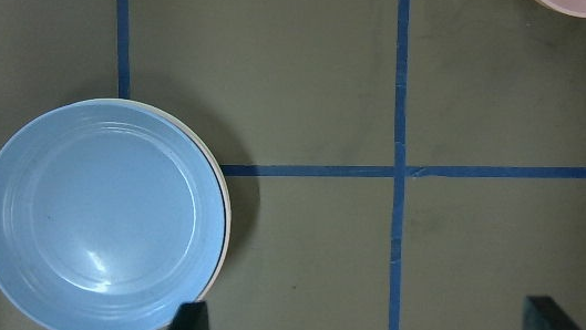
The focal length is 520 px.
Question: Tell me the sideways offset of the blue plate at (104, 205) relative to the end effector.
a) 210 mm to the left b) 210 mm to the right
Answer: a

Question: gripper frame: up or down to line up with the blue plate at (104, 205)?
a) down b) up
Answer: a

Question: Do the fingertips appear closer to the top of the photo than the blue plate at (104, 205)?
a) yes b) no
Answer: b

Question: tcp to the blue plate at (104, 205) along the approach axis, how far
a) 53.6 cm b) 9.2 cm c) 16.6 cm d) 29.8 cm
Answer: d

